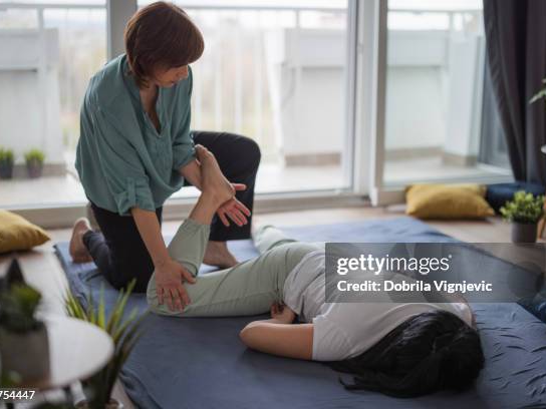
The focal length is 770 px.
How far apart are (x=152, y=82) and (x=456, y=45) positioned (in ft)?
7.53

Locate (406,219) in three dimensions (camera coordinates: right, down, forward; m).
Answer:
(0.63, 0.07, 3.64)

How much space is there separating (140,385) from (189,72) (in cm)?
102

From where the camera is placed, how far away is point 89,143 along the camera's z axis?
2.40m

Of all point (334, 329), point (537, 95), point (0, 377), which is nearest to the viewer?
point (0, 377)

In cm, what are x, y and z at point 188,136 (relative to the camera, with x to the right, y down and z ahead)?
(-28, -22, 254)

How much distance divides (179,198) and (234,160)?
107 cm

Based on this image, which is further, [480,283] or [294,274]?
[480,283]

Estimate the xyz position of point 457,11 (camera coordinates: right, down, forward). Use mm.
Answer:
(956, -1003, 4002)

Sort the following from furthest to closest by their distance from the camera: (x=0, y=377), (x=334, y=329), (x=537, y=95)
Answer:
(x=537, y=95) → (x=334, y=329) → (x=0, y=377)

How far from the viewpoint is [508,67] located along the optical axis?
382 cm

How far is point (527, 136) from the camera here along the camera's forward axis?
388 centimetres

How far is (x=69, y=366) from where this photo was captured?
1.15m

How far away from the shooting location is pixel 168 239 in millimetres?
3248

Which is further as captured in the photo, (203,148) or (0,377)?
(203,148)

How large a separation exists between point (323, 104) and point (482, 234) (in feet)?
5.42

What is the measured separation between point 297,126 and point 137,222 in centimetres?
266

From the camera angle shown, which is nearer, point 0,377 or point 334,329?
point 0,377

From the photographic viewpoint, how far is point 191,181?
2528mm

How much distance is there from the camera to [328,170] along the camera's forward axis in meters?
4.80

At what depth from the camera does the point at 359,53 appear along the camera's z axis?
3959 mm

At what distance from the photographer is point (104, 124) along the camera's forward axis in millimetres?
2262

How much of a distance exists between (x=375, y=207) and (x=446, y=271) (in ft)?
4.39
